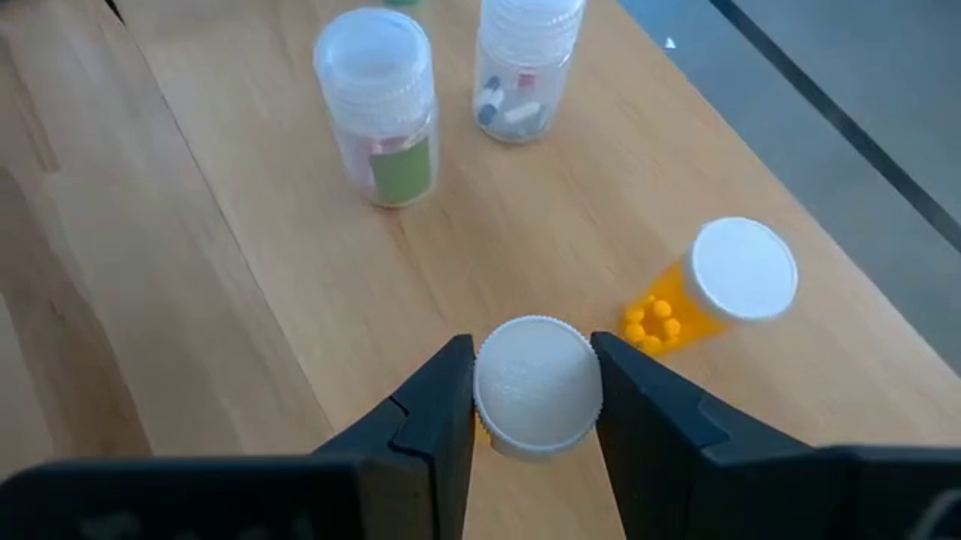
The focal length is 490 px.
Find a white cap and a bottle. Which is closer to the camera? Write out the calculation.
White cap: pixel (538, 368), depth ≈ 9.5 cm
Bottle: pixel (529, 29), depth ≈ 14.6 cm
Depths: 9.5 < 14.6
Closer: white cap
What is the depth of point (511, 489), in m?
0.15
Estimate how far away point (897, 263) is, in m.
1.22
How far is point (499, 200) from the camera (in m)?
0.18
